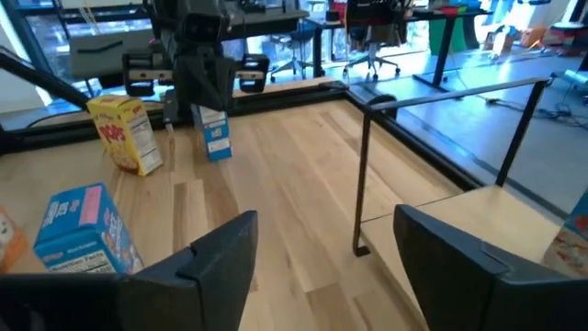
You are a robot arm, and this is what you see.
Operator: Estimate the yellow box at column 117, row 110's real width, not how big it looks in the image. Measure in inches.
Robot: 3.2 in
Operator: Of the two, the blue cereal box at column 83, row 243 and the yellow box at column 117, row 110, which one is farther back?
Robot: The yellow box
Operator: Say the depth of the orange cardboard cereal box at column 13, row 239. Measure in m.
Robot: 0.355 m
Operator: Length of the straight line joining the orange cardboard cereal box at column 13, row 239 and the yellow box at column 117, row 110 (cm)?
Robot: 20.1 cm
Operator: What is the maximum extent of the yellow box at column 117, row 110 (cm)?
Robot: 13.2 cm
